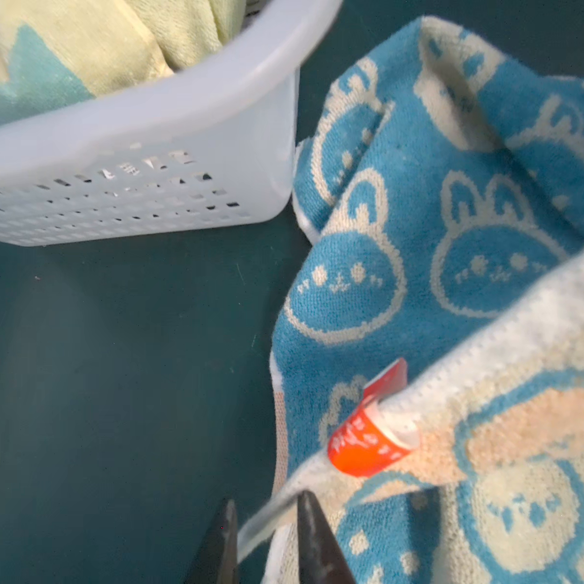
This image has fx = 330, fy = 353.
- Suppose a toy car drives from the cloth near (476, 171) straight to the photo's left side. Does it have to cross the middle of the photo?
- Yes.
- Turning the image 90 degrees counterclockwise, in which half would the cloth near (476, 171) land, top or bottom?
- Top.
